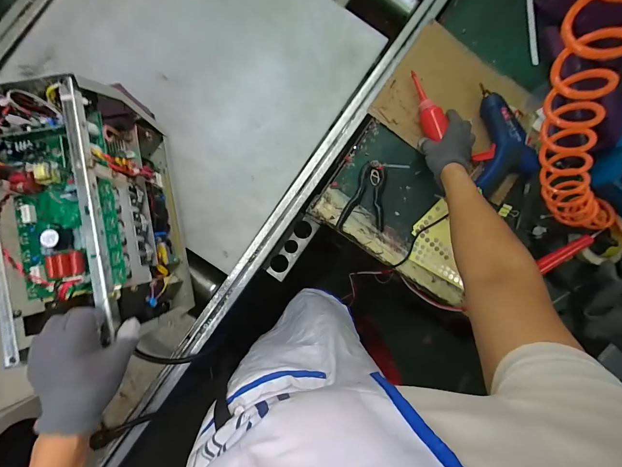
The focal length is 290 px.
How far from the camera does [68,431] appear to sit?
11.12 inches

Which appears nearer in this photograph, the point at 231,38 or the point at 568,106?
the point at 568,106

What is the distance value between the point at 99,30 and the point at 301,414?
0.787 meters

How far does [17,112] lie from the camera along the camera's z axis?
1.167 feet

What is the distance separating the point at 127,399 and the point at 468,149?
2.601 feet

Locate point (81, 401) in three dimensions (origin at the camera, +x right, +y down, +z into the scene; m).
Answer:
(-0.229, 0.167, 0.291)

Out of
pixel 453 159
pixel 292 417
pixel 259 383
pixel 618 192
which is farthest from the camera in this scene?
pixel 618 192

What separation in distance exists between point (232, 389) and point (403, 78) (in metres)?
0.630

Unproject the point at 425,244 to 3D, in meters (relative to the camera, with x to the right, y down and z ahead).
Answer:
(0.232, 0.022, 0.592)

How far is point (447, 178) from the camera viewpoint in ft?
1.575

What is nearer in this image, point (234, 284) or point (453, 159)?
point (453, 159)

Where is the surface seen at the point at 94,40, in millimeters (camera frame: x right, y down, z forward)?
(-440, -393, 592)

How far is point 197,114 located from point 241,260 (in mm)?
310

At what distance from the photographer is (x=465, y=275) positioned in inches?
15.14

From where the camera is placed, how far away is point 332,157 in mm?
604

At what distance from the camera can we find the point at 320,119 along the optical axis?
0.602m

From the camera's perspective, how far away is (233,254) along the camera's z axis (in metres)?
0.593

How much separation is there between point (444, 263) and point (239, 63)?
59.0 cm

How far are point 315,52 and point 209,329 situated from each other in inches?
23.72

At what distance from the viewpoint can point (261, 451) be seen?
204mm

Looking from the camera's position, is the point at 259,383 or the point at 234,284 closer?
the point at 259,383

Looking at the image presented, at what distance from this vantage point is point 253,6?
1.930 feet

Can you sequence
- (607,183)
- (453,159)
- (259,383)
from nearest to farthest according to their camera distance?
(259,383) → (453,159) → (607,183)
